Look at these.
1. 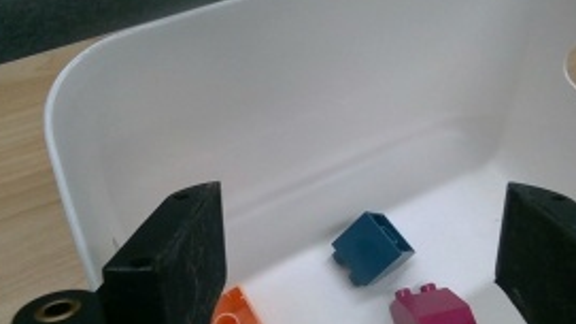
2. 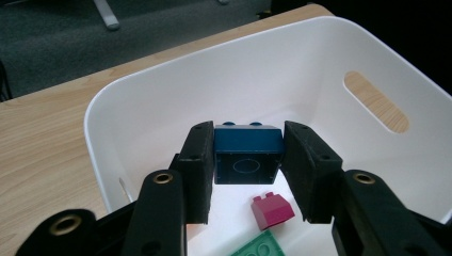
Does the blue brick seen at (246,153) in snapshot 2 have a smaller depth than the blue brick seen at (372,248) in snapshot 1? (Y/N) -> Y.
